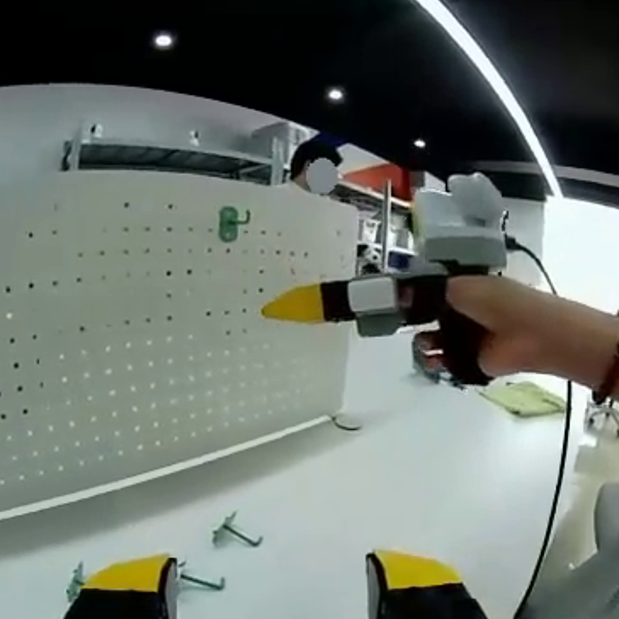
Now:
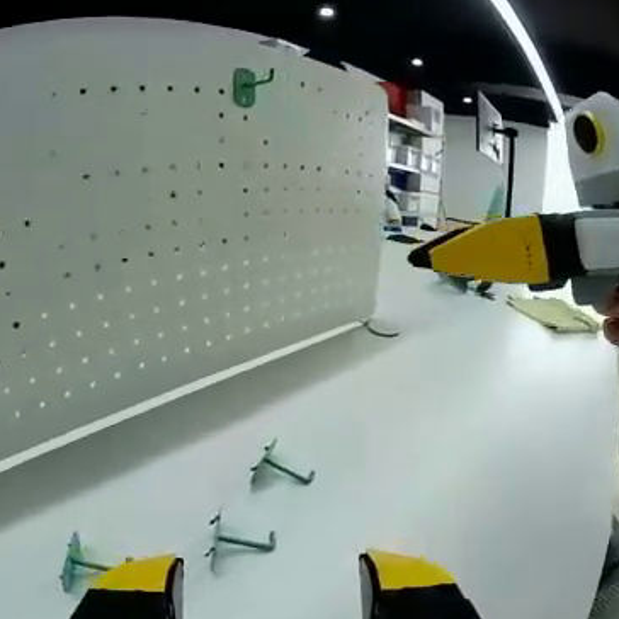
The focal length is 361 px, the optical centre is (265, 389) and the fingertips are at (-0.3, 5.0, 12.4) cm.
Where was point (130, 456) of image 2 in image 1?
[118, 517]
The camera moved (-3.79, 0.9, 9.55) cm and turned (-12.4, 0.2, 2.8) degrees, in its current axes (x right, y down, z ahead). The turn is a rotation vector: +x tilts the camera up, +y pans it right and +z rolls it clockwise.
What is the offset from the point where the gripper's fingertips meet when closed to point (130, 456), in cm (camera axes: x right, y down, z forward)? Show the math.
In image 1: (118, 517)
Lens distortion: too large to triangulate
Depth ≈ 29.9 cm
Right of the camera ≈ -11.9 cm
Down from the camera ≈ 5.9 cm
Offset = (right, down, depth) − fingertips = (-11.9, 5.9, 29.9) − (-0.3, 5.0, 12.4) = (-11.6, 0.9, 17.5) cm
If I closed now, would that point be between the fingertips? no
